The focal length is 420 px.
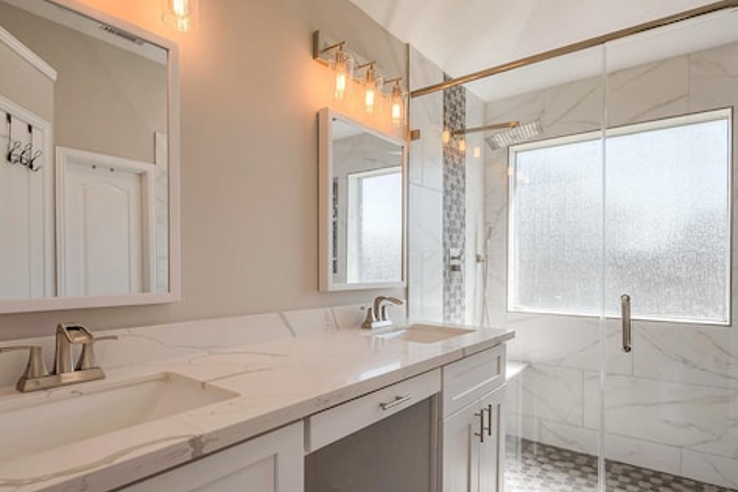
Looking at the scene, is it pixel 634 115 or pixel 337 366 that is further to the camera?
pixel 634 115

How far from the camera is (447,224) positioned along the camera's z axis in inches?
98.4

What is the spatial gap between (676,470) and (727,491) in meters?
0.21

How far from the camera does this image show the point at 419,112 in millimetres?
2330

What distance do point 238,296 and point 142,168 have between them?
52 centimetres

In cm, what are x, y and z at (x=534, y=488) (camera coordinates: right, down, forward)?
(86, 126, 222)

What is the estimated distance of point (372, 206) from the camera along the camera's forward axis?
2.01m

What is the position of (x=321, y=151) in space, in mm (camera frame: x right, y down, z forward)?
(-199, -399, 1751)

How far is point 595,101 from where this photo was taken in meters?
2.21

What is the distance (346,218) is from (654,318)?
5.93 feet

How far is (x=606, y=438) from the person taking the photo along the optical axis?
2.38 metres

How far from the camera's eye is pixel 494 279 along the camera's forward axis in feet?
8.18

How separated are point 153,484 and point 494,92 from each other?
247 centimetres

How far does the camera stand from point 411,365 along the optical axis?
1258mm

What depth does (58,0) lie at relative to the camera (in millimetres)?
1049

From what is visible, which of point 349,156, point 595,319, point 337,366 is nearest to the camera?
point 337,366

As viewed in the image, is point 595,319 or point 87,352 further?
point 595,319

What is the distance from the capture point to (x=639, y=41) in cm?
209

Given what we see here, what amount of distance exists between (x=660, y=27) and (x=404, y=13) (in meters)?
1.13

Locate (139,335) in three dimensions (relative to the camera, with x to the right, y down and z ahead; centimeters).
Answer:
(-64, 25, 120)

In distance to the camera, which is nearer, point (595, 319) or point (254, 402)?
point (254, 402)

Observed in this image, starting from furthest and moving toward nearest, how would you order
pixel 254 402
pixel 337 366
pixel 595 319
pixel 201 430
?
pixel 595 319 > pixel 337 366 > pixel 254 402 > pixel 201 430

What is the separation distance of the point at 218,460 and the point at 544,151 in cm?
224
